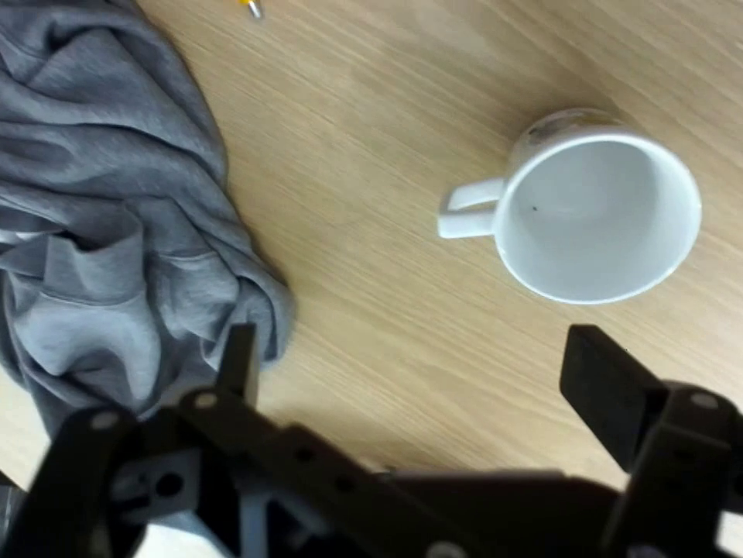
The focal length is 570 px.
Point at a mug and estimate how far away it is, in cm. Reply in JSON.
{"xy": [591, 219], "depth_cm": 37.8}
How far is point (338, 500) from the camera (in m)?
0.081
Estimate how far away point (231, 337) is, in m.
0.146
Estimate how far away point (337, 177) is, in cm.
41.2
